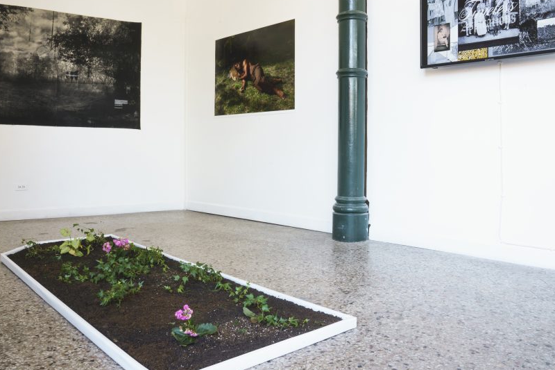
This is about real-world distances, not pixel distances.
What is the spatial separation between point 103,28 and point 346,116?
3555 mm

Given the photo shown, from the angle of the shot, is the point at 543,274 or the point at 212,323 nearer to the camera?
the point at 212,323

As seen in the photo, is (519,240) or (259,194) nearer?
(519,240)

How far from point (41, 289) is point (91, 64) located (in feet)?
13.1

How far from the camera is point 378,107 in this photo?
4.07 metres

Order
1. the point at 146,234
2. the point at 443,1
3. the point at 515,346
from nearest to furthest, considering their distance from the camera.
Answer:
the point at 515,346 → the point at 443,1 → the point at 146,234

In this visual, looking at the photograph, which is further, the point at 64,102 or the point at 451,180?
the point at 64,102

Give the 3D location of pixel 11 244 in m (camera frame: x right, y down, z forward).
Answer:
(-2.20, 0.49, 3.87)

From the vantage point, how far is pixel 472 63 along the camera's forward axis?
134 inches

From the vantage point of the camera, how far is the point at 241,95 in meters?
5.46

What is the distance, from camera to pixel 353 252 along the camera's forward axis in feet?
11.8

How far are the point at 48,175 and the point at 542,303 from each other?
16.8 ft

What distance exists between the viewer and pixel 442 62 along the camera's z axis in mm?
3513

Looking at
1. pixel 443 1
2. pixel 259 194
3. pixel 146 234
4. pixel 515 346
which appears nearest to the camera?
pixel 515 346

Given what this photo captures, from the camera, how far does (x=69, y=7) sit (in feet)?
18.1

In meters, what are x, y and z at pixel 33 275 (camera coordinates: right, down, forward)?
(-1.44, 0.53, 2.78)

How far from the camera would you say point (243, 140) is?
5.45 metres

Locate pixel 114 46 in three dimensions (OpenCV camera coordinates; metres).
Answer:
(-2.06, -1.75, 5.83)

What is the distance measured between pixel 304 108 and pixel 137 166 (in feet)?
8.33

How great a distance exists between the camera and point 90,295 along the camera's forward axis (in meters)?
2.36

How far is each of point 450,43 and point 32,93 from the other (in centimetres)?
453

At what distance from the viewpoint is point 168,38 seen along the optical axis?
20.4 feet

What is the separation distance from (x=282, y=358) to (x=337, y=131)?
2.92m
